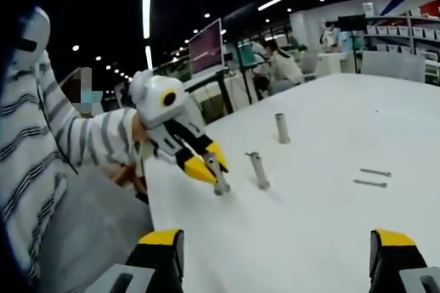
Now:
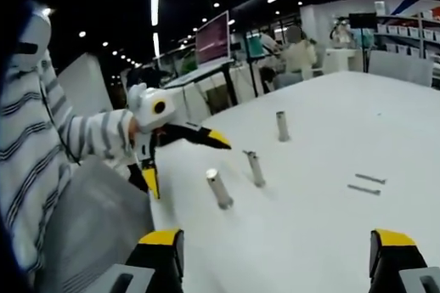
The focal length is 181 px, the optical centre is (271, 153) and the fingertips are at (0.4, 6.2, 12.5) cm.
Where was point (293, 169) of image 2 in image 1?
[296, 169]
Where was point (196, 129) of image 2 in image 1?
[197, 135]
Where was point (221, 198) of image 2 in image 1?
[223, 199]
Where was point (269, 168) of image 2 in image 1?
[271, 171]
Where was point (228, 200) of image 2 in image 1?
[231, 201]
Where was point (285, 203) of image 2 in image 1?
[291, 202]
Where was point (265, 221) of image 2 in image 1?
[271, 221]
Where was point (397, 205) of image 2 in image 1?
[403, 197]
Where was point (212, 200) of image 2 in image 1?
[214, 201]
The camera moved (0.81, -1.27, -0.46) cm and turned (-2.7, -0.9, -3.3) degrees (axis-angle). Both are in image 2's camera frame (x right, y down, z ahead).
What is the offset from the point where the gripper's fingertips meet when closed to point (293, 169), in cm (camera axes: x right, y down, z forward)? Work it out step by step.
In image 1: (296, 169)
Lens distortion: small
Without the rotation = (296, 169) rotated by (2.7, 0.9, 3.3) degrees = (298, 162)
Parallax in y = 162 − 169 = -7 px, too small to triangulate
Estimated depth ≈ 31.5 cm
Right of the camera = (x − centre x) × depth / focal length = (293 − 271) × 31.5 / 181 = 3.8 cm
Down from the camera = (y − centre y) × depth / focal length = (169 − 153) × 31.5 / 181 = 2.8 cm
Offset = (right, down, depth) − fingertips = (3.8, 2.8, 31.5) − (0.4, 6.2, 12.5) = (3.4, -3.4, 19.0) cm
Between the fingers? no
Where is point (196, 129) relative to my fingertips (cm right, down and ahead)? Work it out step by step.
In image 1: (197, 135)
Lens distortion: small
Without the rotation = (197, 135) rotated by (2.7, 0.9, 3.3) degrees = (201, 122)
Parallax in y = 122 − 129 = -7 px, too small to triangulate
Estimated depth ≈ 30.4 cm
Right of the camera ≈ -13.4 cm
Down from the camera ≈ -4.3 cm
Offset = (right, down, depth) − fingertips = (-13.4, -4.3, 30.4) − (0.4, 6.2, 12.5) = (-13.8, -10.5, 17.9) cm
Between the fingers? no
